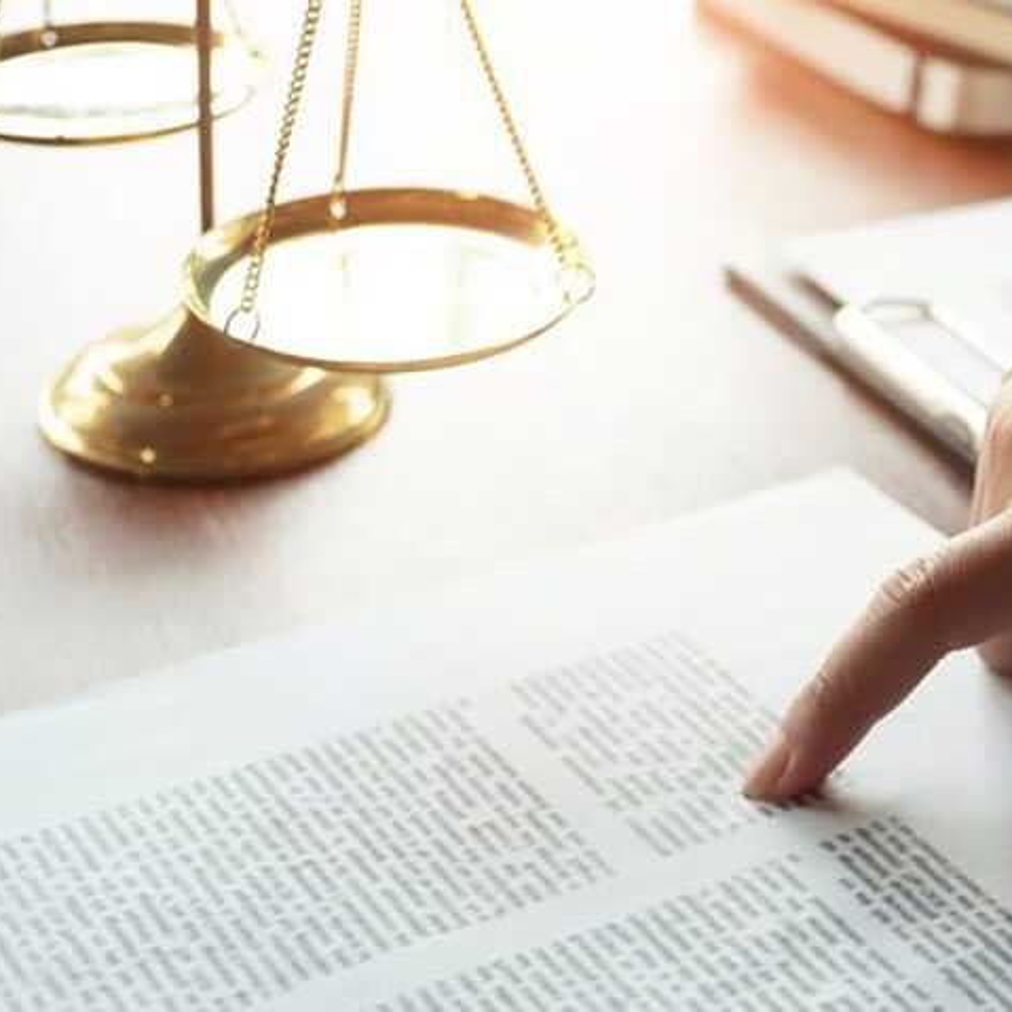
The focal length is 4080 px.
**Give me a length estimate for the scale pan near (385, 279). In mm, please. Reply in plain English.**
Judging from the image, the scale pan near (385, 279) is about 80 mm long.

